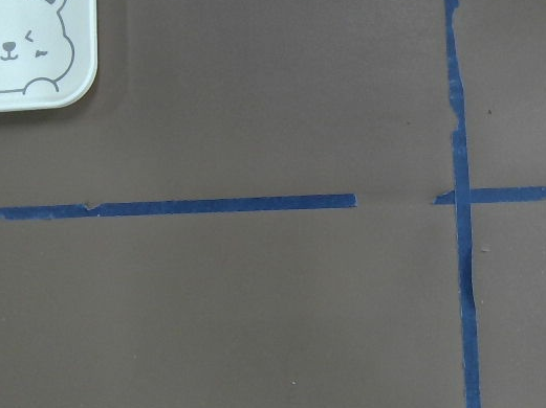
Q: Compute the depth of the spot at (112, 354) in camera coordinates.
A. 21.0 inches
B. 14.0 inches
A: B.
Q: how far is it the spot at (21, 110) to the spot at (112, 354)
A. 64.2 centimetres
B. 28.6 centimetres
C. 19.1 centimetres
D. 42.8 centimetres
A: C.
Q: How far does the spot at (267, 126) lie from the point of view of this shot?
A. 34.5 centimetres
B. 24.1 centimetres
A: A.
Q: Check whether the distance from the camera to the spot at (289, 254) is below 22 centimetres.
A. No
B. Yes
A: A.
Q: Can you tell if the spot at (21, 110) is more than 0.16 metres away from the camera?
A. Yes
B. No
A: A.
